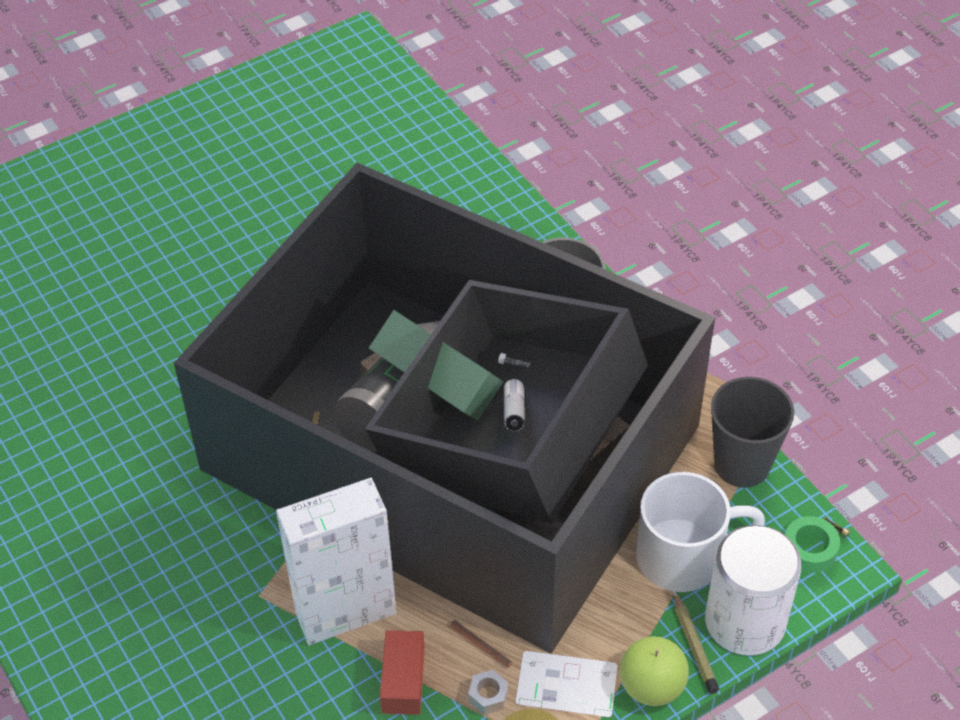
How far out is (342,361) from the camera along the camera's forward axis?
1.75 meters

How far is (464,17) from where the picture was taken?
340.2 cm

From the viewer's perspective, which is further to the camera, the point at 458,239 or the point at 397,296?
the point at 397,296

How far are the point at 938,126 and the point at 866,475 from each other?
83.9 centimetres

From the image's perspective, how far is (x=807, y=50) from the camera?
3.33 m

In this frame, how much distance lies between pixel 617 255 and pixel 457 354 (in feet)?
4.80

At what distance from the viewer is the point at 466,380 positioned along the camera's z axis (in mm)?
1552

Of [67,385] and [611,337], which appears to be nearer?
[611,337]

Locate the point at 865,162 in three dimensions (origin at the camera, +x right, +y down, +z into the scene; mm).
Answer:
(717, -367, 3131)

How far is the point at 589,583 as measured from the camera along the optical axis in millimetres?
1552

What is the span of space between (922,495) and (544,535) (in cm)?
123.5

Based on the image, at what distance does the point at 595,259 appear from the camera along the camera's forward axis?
1.72 m

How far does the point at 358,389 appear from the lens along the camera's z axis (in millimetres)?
1587

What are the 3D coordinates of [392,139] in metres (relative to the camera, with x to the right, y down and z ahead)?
(-0.102, -0.256, 1.957)

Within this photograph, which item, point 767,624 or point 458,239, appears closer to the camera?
point 767,624

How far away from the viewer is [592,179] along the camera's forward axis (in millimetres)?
3111

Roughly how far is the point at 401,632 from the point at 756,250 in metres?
1.65

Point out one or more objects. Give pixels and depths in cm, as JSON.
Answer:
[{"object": "pencil", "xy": [696, 646], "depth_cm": 152.6}, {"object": "cup", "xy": [749, 420], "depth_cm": 165.2}]
